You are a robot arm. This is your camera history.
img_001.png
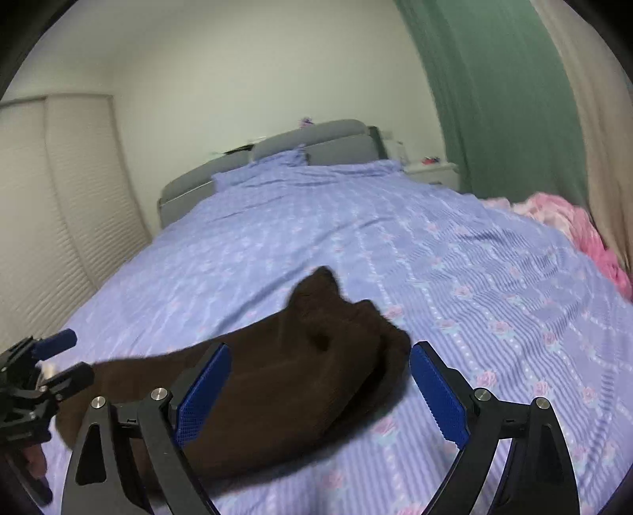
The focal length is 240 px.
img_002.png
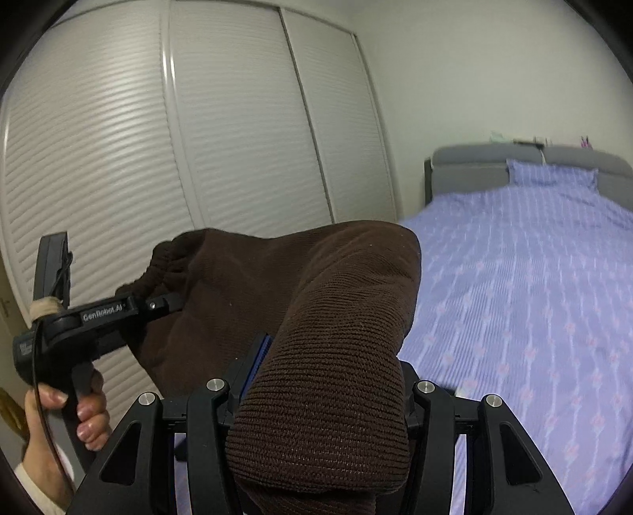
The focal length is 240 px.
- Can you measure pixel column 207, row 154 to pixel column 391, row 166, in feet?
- The estimated distance from pixel column 391, row 166 to pixel column 207, row 154 is 5.4ft.
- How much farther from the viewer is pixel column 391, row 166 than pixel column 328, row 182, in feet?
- Measured from the camera, pixel column 391, row 166 sits behind pixel column 328, row 182 by 1.6ft.
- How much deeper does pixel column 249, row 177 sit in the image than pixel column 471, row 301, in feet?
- Taking pixel column 471, row 301 as the reference, pixel column 249, row 177 is farther away by 2.4ft.
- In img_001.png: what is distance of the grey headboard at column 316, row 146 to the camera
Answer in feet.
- In camera coordinates, the grey headboard at column 316, row 146 has a depth of 4.9ft.
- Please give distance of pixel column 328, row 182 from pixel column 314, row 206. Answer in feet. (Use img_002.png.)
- The distance separating pixel column 328, row 182 and pixel column 314, row 206 is roughly 0.7ft.
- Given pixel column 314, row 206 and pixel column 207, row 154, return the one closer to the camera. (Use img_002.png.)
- The nearer to the camera, of pixel column 314, row 206 and pixel column 207, row 154, is pixel column 207, row 154.
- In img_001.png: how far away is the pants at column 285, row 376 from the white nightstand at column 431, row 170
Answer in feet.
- Going straight from the white nightstand at column 431, row 170 to the pants at column 285, row 376 covers 6.0ft.
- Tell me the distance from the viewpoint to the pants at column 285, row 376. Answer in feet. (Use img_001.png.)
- The pants at column 285, row 376 sits 0.6ft from the camera.
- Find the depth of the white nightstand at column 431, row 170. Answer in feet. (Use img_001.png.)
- The camera is separated from the white nightstand at column 431, row 170 by 5.2ft.
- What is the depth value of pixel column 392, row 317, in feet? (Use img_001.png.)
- Along the camera's viewing axis, pixel column 392, row 317 is 0.9ft out.
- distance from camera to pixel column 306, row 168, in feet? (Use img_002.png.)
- Measured from the camera, pixel column 306, row 168 is 4.7ft away.
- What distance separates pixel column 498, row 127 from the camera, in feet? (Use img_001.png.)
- Pixel column 498, row 127 lies at roughly 2.9ft from the camera.
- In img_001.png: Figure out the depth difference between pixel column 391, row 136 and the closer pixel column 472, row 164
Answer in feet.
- The camera's distance to pixel column 391, row 136 is greater than its distance to pixel column 472, row 164 by 1.3ft.
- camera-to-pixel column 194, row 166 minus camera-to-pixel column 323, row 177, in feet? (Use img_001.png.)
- The additional distance from the camera to pixel column 194, row 166, beyond pixel column 323, row 177, is 1.7ft.
